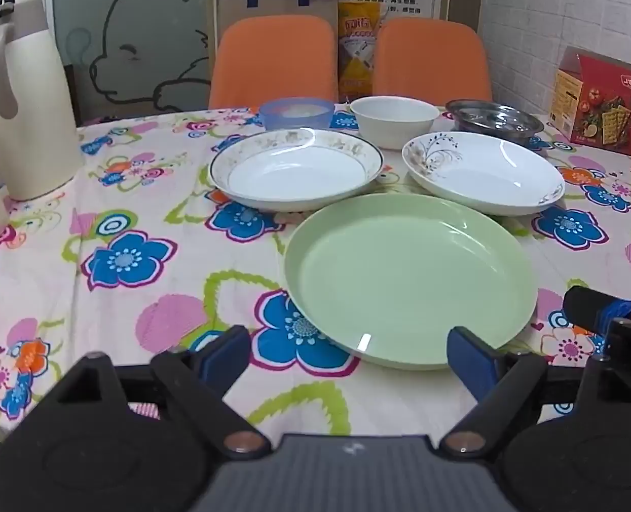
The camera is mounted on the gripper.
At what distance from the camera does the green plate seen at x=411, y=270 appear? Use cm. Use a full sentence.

The camera sees the green plate seen at x=411, y=270 at a depth of 28.1cm.

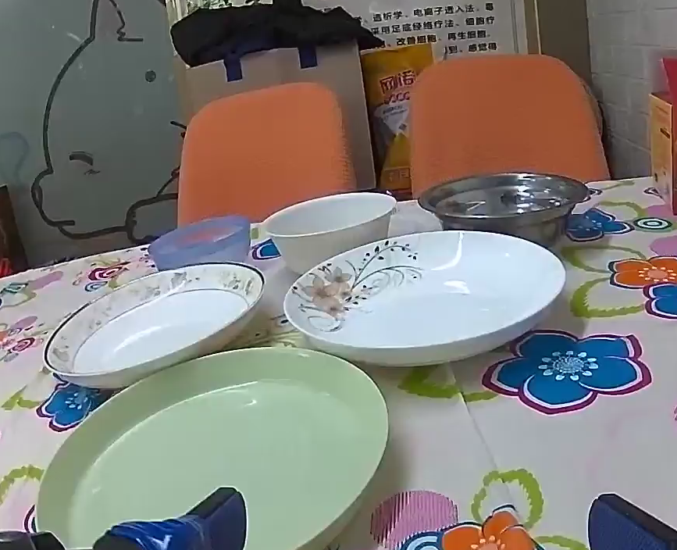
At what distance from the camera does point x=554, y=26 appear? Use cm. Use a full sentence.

The camera sees point x=554, y=26 at a depth of 138.7cm.

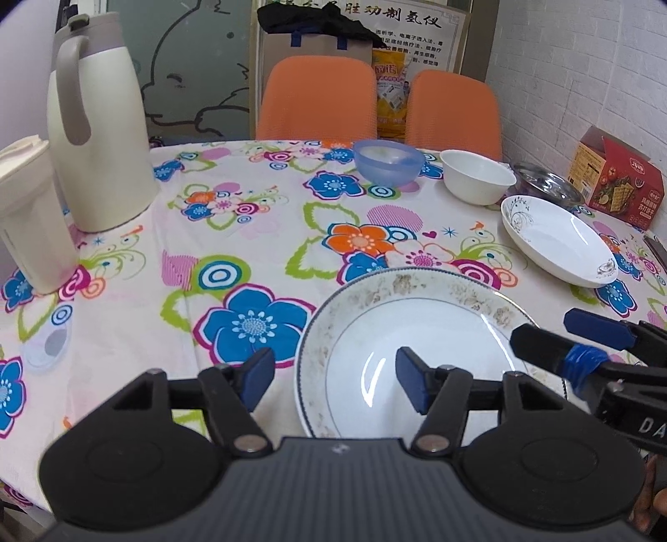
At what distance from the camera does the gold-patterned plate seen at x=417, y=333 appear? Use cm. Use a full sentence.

The camera sees the gold-patterned plate seen at x=417, y=333 at a depth of 19.9cm.

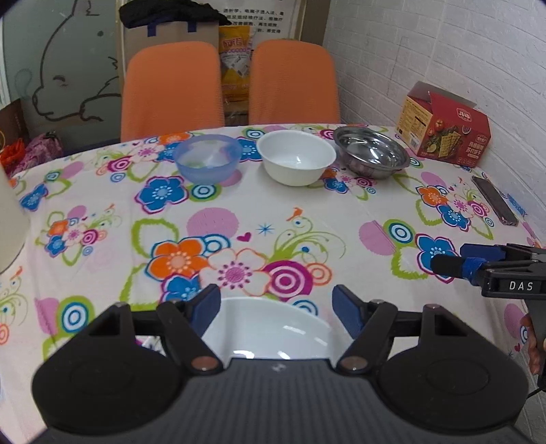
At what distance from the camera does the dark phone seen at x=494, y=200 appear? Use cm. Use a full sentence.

The camera sees the dark phone seen at x=494, y=200 at a depth of 43.3cm.

